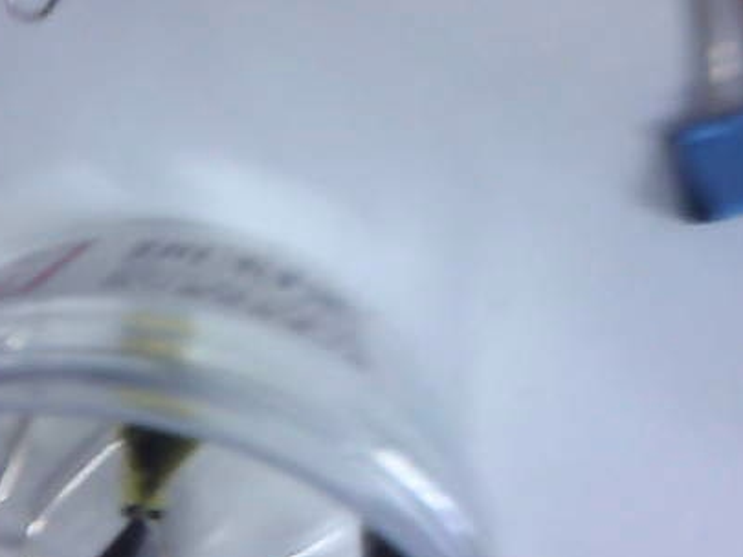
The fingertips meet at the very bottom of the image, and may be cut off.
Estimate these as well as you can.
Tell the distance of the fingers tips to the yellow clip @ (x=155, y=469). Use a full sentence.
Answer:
The gap from the gripper tips to the yellow clip @ (x=155, y=469) is around 4.8 cm.
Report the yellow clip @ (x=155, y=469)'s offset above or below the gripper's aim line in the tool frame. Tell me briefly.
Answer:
You'd move 2.5 cm down.
